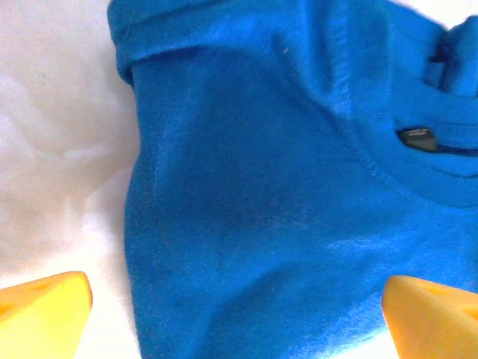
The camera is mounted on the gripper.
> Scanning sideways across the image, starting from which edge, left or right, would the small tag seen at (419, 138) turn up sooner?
right
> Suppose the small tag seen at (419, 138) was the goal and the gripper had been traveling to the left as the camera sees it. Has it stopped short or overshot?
overshot
